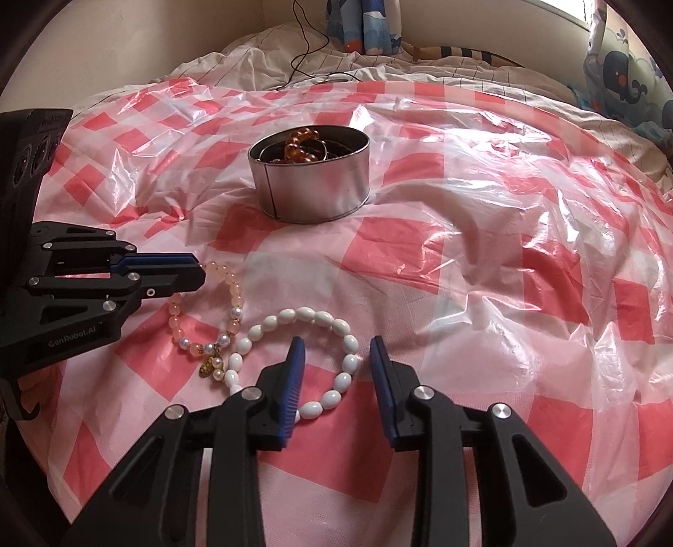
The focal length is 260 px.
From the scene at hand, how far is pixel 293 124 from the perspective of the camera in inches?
11.19

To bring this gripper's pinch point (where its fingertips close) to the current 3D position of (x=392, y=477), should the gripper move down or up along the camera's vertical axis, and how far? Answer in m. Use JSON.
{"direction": "down", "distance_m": 0.038}

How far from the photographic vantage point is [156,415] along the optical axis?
99 millimetres

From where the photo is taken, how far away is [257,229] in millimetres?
179

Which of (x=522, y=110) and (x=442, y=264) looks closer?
(x=442, y=264)

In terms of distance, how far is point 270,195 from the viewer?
0.182 meters

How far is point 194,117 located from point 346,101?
11.95 inches

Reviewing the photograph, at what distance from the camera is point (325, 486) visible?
0.251 ft

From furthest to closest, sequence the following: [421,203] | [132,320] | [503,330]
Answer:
[421,203]
[132,320]
[503,330]

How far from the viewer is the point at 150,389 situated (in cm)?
10.9

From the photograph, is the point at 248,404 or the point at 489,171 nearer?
the point at 248,404

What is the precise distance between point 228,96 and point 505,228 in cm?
64.3

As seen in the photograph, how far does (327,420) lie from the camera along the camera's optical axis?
0.100 m

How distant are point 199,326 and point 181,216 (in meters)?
0.160

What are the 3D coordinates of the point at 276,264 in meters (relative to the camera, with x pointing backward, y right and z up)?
(-0.152, -0.037, 0.011)

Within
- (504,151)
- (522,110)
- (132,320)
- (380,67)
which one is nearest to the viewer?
(132,320)

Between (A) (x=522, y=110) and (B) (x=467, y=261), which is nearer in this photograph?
(B) (x=467, y=261)

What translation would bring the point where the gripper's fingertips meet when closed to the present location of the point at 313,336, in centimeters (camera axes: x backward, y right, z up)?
(-0.2, -1.3, 0.9)

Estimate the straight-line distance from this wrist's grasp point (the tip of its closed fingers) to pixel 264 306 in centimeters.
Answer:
5.1

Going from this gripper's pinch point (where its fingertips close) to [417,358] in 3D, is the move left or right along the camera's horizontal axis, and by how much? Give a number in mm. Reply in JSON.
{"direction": "right", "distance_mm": 37}

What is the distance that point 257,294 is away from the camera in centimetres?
14.7

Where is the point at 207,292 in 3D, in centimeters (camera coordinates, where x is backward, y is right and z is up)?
(-15.6, -8.6, -0.6)

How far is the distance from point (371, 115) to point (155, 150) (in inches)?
13.27

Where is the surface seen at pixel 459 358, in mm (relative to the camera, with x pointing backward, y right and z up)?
(-110, 58, -36)

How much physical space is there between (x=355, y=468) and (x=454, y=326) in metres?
0.084

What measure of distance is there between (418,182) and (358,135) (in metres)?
0.066

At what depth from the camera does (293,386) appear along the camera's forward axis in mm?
88
